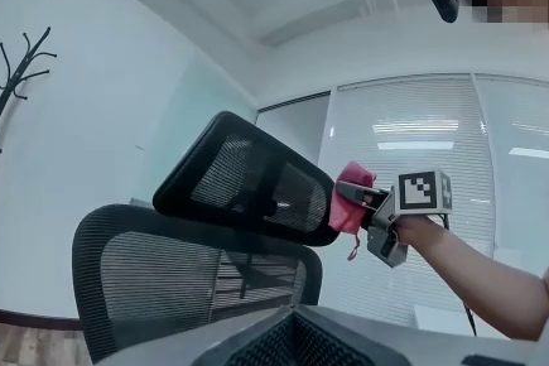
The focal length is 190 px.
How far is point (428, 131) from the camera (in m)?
1.038
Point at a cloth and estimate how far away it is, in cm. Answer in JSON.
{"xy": [351, 210], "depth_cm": 34.4}
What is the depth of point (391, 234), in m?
0.288
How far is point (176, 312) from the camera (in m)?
0.255
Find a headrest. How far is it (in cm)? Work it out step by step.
Pixel: (249, 191)
Endpoints: (242, 230), (263, 131)
Apparent size = sqrt((263 - 242)^2 + (230 - 131)^2) = 101 px
Actual size ≈ 17.2 cm
Distance = focal length * actual size / apparent size = 190 * 17.2 / 101 = 32.4 cm
